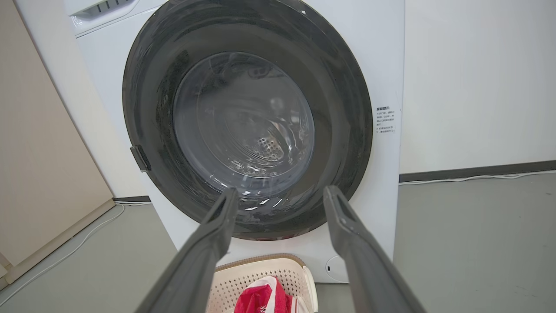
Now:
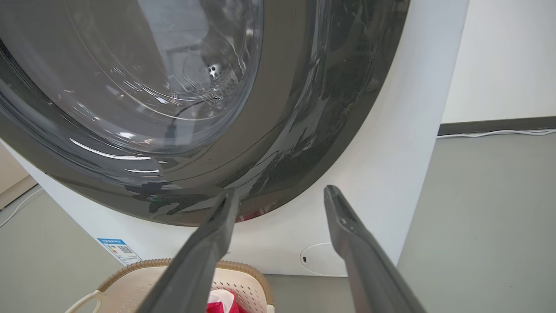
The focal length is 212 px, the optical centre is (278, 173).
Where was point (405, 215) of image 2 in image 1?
[385, 234]
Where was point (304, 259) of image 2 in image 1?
[328, 268]
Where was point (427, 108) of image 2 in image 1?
[381, 176]
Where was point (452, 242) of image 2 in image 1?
[434, 260]
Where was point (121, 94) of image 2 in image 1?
[228, 170]
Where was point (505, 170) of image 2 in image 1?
[481, 206]
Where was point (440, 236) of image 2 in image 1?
[425, 256]
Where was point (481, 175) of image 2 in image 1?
[460, 211]
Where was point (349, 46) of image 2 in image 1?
[339, 157]
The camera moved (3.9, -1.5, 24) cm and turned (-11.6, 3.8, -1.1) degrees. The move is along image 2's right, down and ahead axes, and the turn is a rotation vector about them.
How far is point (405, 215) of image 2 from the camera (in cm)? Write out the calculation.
Same point in image 1: (385, 234)
Lens distortion: small
Corrected for the turn = (385, 234) rotated by (11.6, -3.8, 1.1) degrees = (364, 190)
Shift in x = 364 - 405 = -41 px
Pixels from centre = 364 - 278 = 86 px
Depth = (focal length * move right - pixels from centre * move ahead) / shift = (212 * 3.9 - 86 * 24) / (-41) = (826.8 - 2064) / (-41) = -1237.2 / (-41) = 30.2 cm
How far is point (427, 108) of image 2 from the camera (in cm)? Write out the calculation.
Same point in image 1: (381, 176)
Lens distortion: small
Corrected for the turn = (381, 176) rotated by (11.6, -3.8, 1.1) degrees = (366, 135)
Shift in x = 366 - 427 = -61 px
Pixels from centre = 366 - 278 = 88 px
Depth = (focal length * move right - pixels from centre * move ahead) / shift = (212 * 3.9 - 88 * 24) / (-61) = (826.8 - 2112) / (-61) = -1285.2 / (-61) = 21.1 cm
